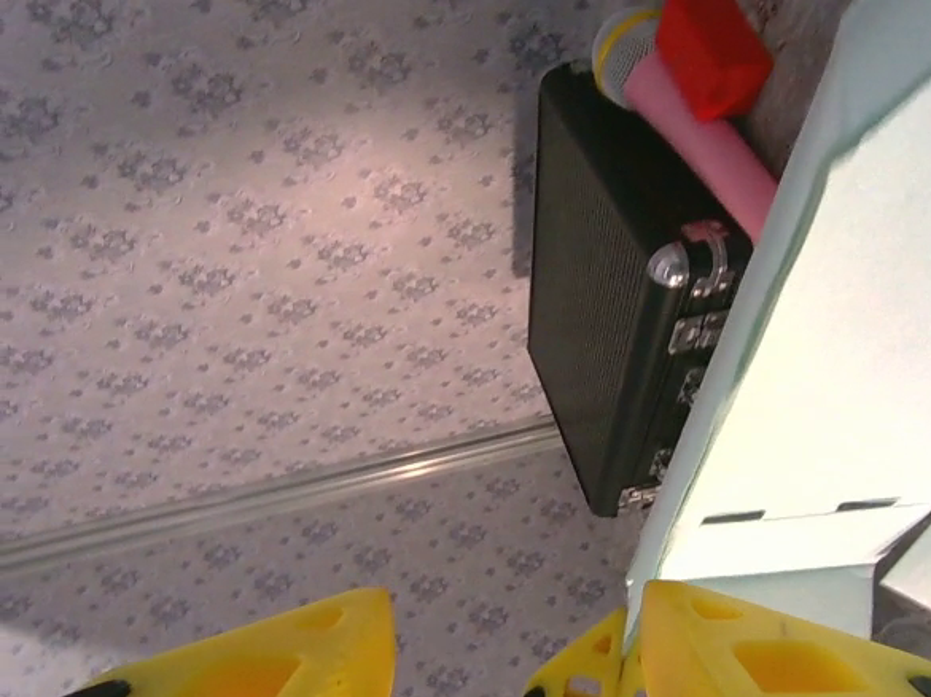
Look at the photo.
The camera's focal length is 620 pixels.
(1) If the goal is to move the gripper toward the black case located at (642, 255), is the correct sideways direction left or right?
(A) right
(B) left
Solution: A
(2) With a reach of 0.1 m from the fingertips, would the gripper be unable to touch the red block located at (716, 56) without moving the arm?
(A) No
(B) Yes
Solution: B
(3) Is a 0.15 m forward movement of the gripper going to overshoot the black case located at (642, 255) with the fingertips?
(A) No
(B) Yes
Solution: A
